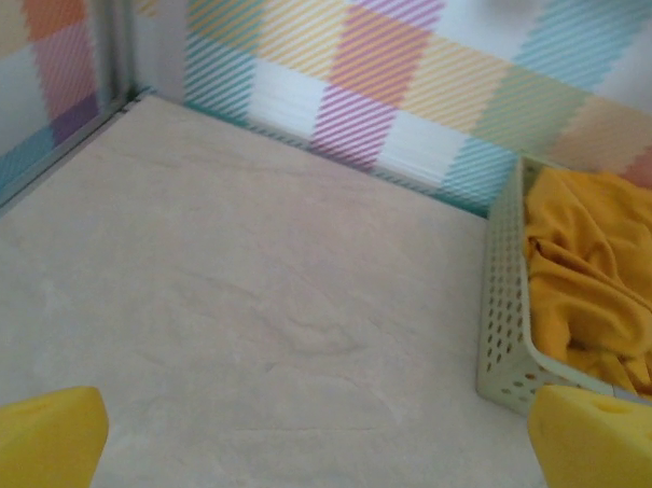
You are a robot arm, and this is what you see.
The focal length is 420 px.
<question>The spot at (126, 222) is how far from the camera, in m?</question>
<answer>0.377 m</answer>
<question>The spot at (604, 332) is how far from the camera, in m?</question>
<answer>0.318 m</answer>
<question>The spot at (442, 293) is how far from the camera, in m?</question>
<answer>0.422 m</answer>
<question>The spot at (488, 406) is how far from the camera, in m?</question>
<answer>0.350 m</answer>
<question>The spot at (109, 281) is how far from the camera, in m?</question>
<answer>0.333 m</answer>
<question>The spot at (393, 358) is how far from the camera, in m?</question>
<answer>0.357 m</answer>
